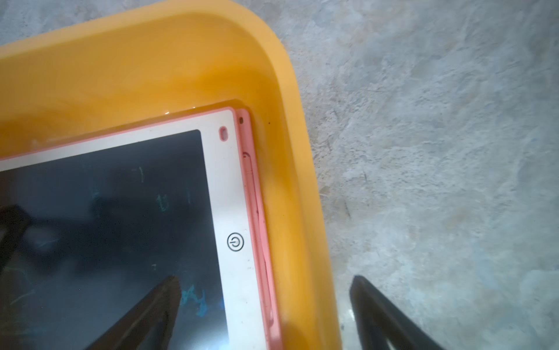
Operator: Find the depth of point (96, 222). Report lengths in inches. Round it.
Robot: 6 inches.
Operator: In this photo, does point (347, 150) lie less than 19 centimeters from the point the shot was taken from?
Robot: Yes.
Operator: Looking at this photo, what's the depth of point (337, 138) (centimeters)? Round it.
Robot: 15 centimeters.
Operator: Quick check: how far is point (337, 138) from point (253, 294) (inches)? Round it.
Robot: 5 inches.
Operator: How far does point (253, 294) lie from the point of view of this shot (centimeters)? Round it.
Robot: 14 centimeters.
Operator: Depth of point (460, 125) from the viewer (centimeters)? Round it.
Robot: 14 centimeters.
